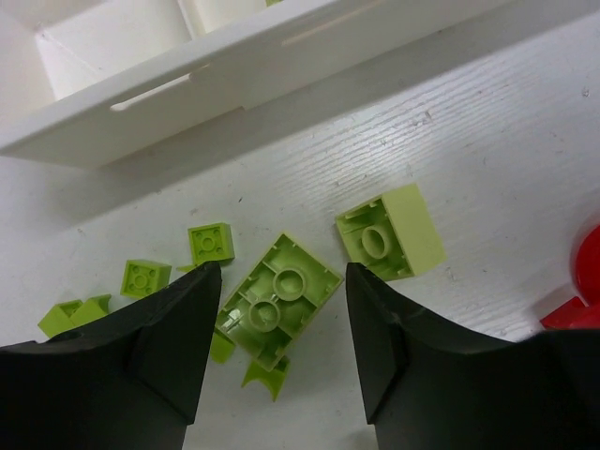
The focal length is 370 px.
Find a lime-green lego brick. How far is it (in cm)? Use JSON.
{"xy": [388, 233], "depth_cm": 13.6}
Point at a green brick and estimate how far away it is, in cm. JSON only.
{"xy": [146, 277], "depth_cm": 16.0}
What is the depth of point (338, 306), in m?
0.164
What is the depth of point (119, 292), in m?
0.173
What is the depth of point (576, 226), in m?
0.156
